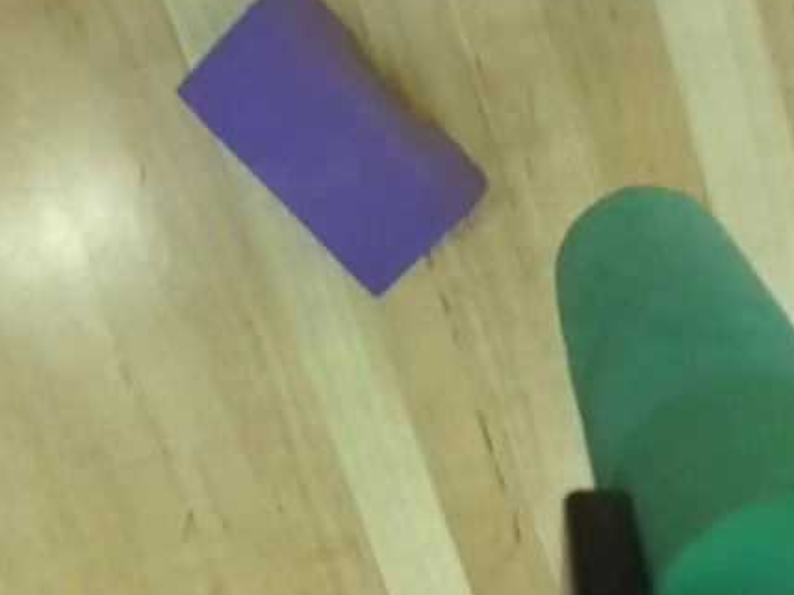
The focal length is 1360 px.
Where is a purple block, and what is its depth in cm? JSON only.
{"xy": [357, 164], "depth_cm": 35.5}
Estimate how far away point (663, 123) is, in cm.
38.3
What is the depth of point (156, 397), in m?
0.429
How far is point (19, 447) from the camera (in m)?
0.440
